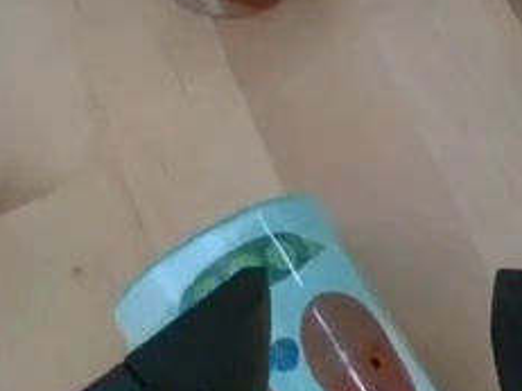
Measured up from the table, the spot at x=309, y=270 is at 55 millimeters.
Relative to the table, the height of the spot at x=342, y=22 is 0 millimeters.
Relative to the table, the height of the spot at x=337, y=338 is 56 millimeters.
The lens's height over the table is 228 millimeters.
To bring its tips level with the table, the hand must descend 117 millimeters.
